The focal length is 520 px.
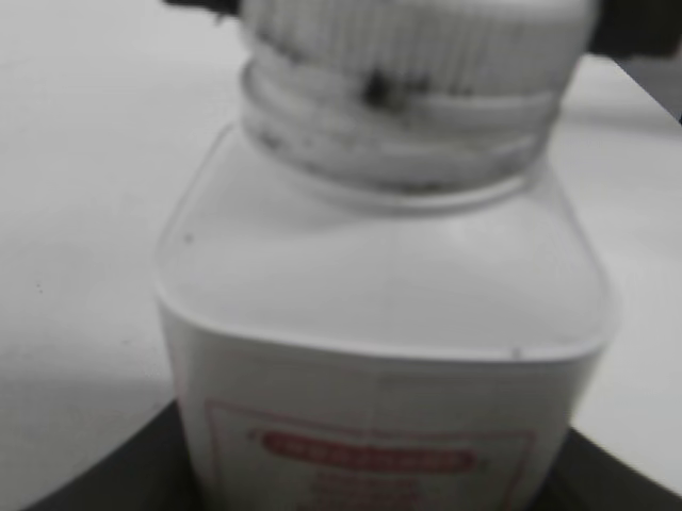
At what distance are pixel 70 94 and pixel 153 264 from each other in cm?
15.7

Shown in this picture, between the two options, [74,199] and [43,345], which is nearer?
[43,345]

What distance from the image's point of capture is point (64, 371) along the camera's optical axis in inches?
5.81

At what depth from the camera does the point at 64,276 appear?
0.177m

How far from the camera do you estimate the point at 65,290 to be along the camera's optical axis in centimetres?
17.2

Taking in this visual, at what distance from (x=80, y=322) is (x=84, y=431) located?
39 mm

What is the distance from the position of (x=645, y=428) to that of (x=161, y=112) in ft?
0.825

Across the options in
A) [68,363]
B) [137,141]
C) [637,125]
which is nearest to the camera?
[68,363]

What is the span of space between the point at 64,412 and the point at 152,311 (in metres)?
0.039

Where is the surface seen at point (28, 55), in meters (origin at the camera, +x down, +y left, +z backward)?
(-0.110, 0.189, -0.320)

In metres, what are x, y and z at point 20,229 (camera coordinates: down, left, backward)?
(-0.003, 0.117, -0.193)

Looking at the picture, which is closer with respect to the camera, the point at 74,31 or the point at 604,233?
the point at 604,233

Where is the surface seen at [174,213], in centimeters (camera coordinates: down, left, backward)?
(-1.0, 6.6, -20.6)

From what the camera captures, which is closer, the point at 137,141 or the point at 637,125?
the point at 137,141

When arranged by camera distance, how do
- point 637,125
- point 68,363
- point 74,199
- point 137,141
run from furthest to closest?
point 637,125, point 137,141, point 74,199, point 68,363

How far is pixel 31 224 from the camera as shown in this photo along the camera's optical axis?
196 mm

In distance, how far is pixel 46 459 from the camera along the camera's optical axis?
0.418 feet

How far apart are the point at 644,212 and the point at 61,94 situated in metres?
0.299

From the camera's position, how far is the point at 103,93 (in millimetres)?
289

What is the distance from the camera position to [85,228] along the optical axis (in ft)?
0.646

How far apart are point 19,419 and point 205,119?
0.581 feet

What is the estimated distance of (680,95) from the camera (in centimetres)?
59.7

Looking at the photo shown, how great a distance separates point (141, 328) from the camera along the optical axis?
0.162 metres
